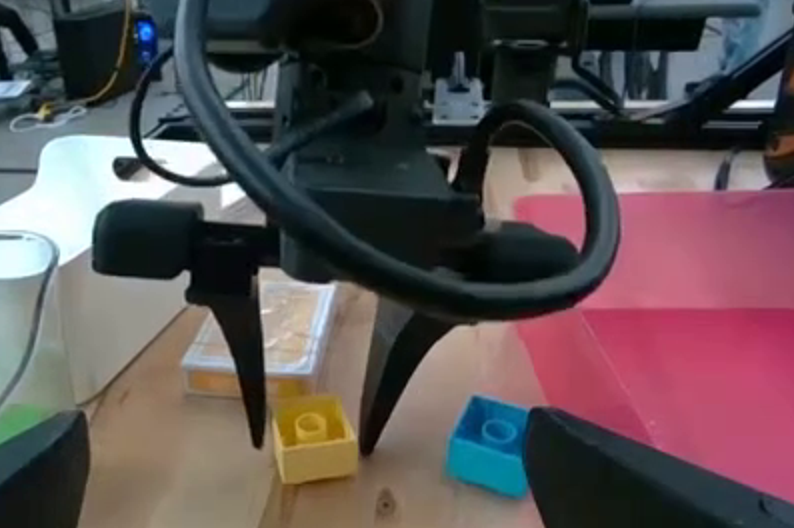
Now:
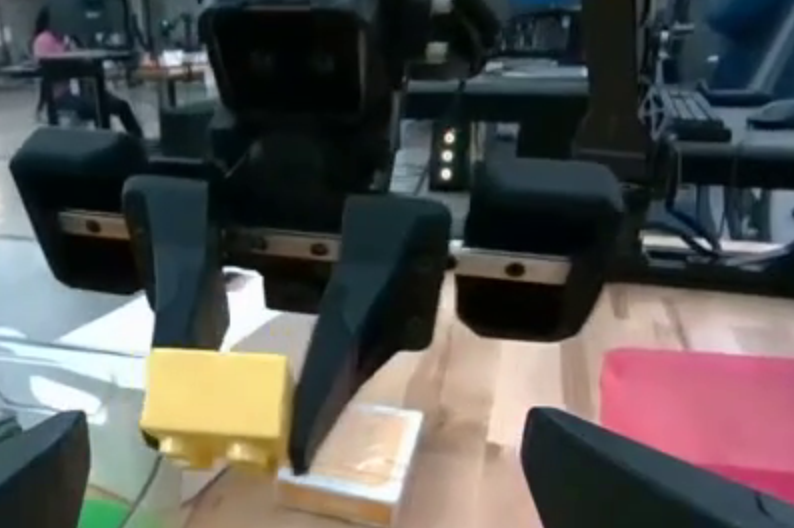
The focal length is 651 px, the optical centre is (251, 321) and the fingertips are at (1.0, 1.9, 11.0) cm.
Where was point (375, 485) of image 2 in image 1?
[288, 360]
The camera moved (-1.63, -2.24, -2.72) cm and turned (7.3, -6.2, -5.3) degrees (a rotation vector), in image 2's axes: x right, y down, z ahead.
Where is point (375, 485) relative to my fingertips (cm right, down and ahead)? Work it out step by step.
Match in image 1: (288, 360)
Lens distortion: small
With the camera's turn undone = (288, 360) rotated by (-7.3, 6.2, 5.3) degrees = (353, 452)
Disparity in y = 452 - 485 = -33 px
Pixels from centre = 452 - 321 = 131 px
Depth = (focal length * move down - pixels from centre * move ahead) / disparity = (651 * (-2.24) - 131 * (-2.72)) / (-33) = (-1458.24 - (-356.32)) / (-33) = -1101.92 / (-33) = 33.4 cm
Right of the camera = (x - centre x) * depth / focal length = (375 - 251) * 33.4 / 651 = 6.4 cm
Down from the camera = (y - centre y) * depth / focal length = (485 - 321) * 33.4 / 651 = 8.4 cm
Offset = (right, down, depth) - fingertips = (6.4, 8.4, 33.4) - (1.0, 1.9, 11.0) = (5.4, 6.5, 22.4) cm
Between the fingers? no
